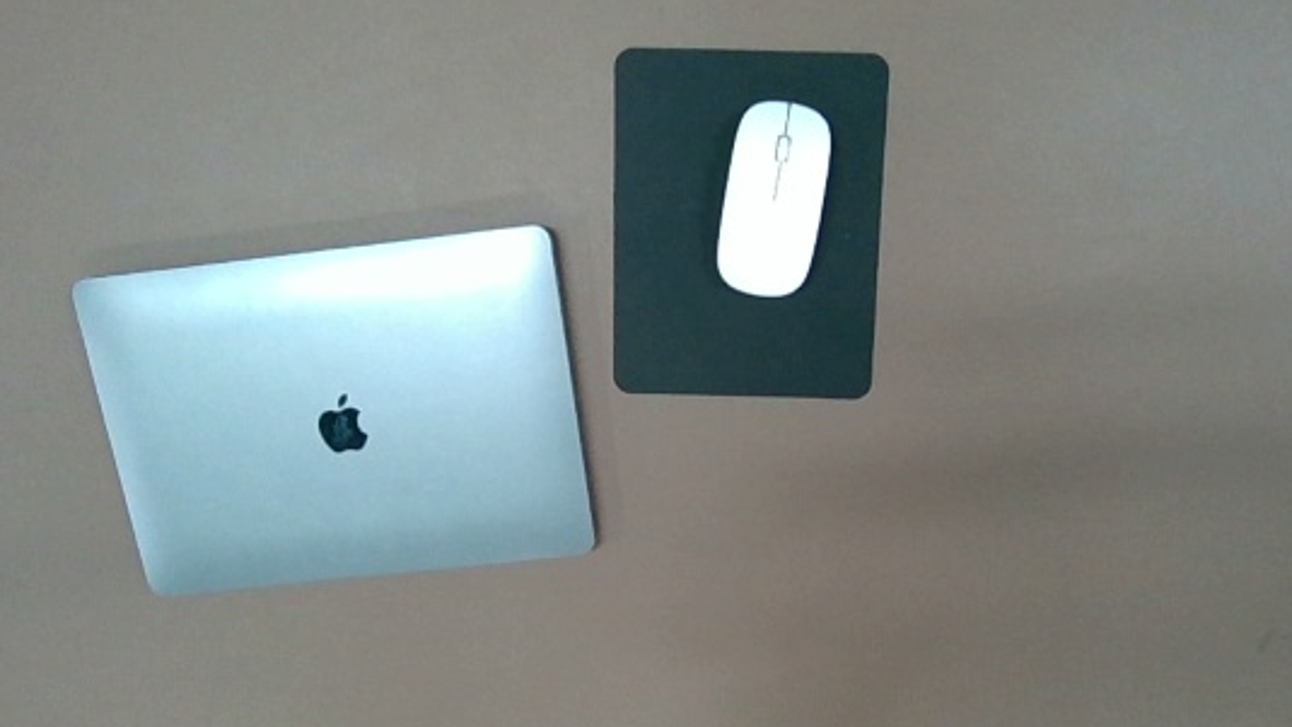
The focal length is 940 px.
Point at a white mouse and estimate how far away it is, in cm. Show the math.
Location: (781, 153)
Endpoints: (757, 296), (789, 103)
Size in pixels = sqrt((789 - 757)**2 + (296 - 103)**2) = 196 px
True size ~ 11.4 cm
Depth = focal length * true size / size in pixels = 940 * 11.4 / 196 = 54.7 cm
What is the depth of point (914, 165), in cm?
57.3
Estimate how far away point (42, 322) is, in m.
0.593
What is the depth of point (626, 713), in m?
0.652
